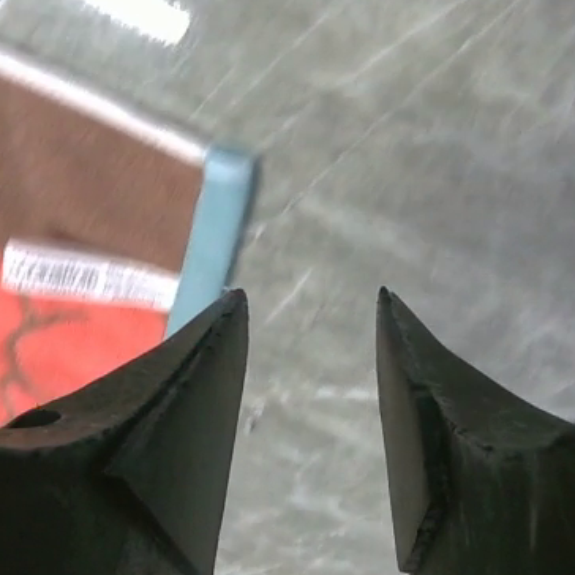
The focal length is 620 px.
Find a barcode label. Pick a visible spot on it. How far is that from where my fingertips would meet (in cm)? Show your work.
Where the fingertips would meet: at (309, 306), depth: about 14.9 cm
Barcode label: at (37, 270), depth: about 21.3 cm
Forward = object depth - fingertip depth = 21.3 - 14.9 = 6.4 cm
Right of the fingertips: about -9.6 cm
Down from the fingertips: about -0.4 cm
Total distance = sqrt(forward^2 + right^2 + down^2) = sqrt(6.4^2 + (-9.6)^2 + (-0.4)^2) = 11.5 cm
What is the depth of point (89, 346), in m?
0.234
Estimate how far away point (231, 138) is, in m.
0.183
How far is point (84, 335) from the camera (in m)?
0.231
